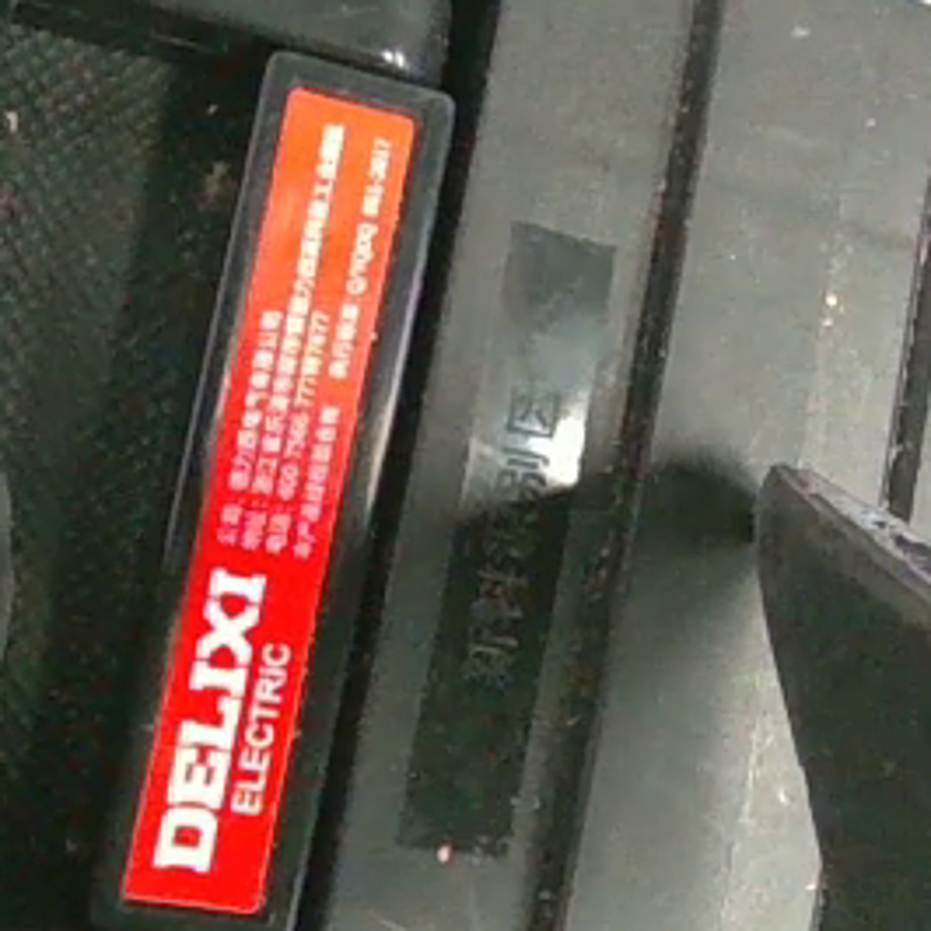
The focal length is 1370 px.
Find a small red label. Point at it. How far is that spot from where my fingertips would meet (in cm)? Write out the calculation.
Where the fingertips would meet: pixel (379, 506), depth: about 14.9 cm
Small red label: pixel (201, 841), depth: about 13.5 cm
Forward = object depth - fingertip depth = 13.5 - 14.9 = -1.4 cm
Right of the fingertips: about -1.8 cm
Down from the fingertips: about 3.2 cm
Distance = sqrt(forward^2 + right^2 + down^2) = sqrt((-1.4)^2 + (-1.8)^2 + 3.2^2) = 3.9 cm
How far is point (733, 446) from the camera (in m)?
0.16
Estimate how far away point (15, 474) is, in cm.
14.1
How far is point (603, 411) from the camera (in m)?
0.15
